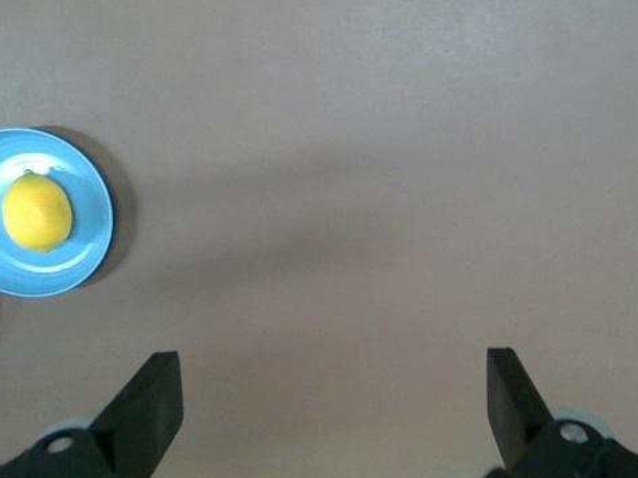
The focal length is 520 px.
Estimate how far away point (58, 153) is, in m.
0.591
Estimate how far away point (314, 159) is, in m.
0.602
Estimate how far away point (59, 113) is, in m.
0.595
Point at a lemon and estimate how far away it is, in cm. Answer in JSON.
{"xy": [36, 208], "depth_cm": 55.4}
